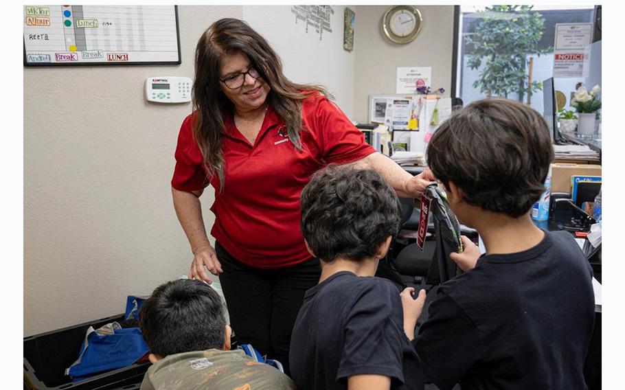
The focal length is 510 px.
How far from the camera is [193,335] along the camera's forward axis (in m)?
1.25

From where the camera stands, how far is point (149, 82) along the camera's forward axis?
7.16 ft

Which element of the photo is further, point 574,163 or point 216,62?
point 574,163

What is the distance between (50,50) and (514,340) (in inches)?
76.5

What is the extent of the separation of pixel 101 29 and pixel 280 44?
0.97 metres

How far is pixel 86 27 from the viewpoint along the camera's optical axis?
204cm

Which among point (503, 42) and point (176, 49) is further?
point (503, 42)

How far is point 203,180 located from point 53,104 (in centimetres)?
79

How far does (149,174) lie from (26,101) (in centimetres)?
56

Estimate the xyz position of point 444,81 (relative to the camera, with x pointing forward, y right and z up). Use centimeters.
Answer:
(443, 115, 100)

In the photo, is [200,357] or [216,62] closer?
[200,357]

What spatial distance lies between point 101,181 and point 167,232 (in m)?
0.38

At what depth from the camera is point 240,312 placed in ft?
5.30

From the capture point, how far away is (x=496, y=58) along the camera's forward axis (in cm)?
452

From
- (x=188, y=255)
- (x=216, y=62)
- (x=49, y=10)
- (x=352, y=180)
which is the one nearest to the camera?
(x=352, y=180)

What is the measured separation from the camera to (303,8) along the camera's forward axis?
3.06m

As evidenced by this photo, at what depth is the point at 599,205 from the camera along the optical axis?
2125 mm

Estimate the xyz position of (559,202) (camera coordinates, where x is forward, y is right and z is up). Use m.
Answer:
(2.25, 1.10, -0.04)

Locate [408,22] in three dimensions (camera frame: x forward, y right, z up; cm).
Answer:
(438, 83, 150)

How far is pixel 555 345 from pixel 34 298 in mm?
1961

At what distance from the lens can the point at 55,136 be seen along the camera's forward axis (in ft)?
6.71

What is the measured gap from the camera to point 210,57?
1496 mm

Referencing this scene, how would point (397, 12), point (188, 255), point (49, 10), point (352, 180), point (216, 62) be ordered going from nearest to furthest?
point (352, 180) < point (216, 62) < point (49, 10) < point (188, 255) < point (397, 12)
